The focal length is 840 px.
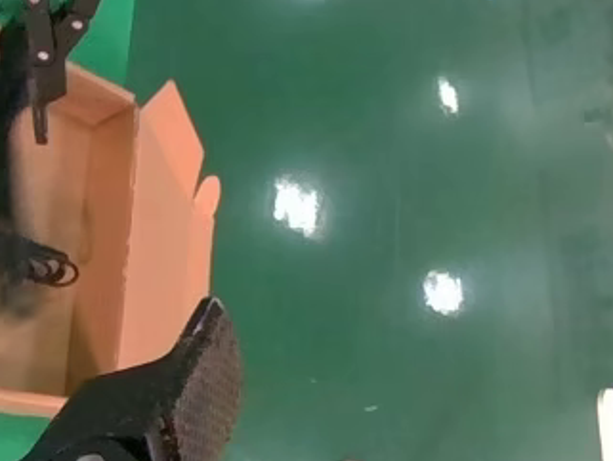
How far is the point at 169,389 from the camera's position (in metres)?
0.119

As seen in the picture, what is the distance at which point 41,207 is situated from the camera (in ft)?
2.089

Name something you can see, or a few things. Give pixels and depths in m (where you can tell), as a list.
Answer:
- box [105, 240]: 0.645 m
- cord [0, 182]

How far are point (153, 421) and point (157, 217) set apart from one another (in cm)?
56.9

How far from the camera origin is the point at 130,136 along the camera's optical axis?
2.179ft

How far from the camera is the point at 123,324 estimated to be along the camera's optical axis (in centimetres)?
60.5

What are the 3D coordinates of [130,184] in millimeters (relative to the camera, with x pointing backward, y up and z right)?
(-650, 33, -126)

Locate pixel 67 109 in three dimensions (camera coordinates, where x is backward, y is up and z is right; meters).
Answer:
(-0.668, 0.089, -0.174)

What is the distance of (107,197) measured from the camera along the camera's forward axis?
659mm

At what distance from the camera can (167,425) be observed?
0.115 m

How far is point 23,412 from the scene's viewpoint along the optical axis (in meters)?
0.552

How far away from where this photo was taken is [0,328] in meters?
0.585
